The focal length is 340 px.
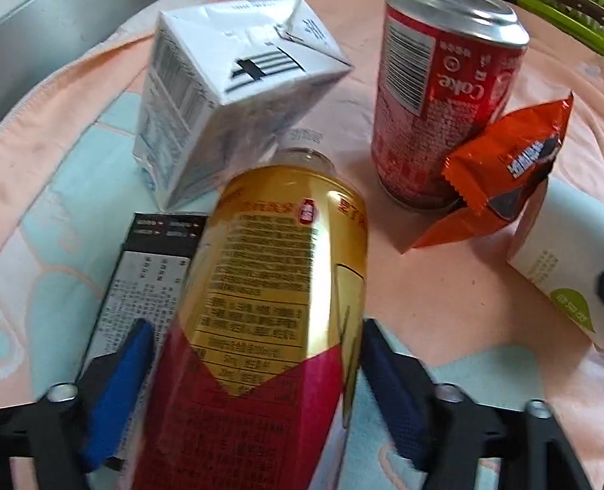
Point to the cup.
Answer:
[581,259]

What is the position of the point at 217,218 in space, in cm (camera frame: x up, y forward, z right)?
(0.9, 11.7, -2.9)

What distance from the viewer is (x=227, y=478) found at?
0.228 feet

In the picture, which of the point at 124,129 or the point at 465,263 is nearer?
the point at 465,263

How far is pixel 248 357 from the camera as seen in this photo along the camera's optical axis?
8.7cm

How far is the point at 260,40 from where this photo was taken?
0.098 meters

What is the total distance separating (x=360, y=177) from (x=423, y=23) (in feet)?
0.354

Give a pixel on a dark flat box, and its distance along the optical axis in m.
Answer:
[141,281], 0.145 m

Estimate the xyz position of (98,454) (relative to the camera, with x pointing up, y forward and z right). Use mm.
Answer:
(-49, 58, -45)

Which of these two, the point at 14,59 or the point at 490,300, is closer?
the point at 490,300

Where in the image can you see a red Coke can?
(436, 98)

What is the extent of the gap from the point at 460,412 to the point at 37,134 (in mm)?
313

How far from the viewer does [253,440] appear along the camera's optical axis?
2.96 inches

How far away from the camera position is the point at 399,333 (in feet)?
0.503

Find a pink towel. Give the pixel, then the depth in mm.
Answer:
(447, 276), 167 mm

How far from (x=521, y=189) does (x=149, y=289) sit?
0.538 feet

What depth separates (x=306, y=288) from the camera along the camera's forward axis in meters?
0.098

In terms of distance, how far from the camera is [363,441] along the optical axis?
12.9 centimetres

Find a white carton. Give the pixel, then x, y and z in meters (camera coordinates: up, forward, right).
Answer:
[230,87], at (0.045, 0.088, -0.019)

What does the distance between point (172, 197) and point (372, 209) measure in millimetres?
106

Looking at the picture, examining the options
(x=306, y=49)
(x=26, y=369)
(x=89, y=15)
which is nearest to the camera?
(x=306, y=49)

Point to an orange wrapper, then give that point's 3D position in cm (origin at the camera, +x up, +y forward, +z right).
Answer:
[498, 176], at (2.4, 10.8, 7.2)

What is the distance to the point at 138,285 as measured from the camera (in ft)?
0.472
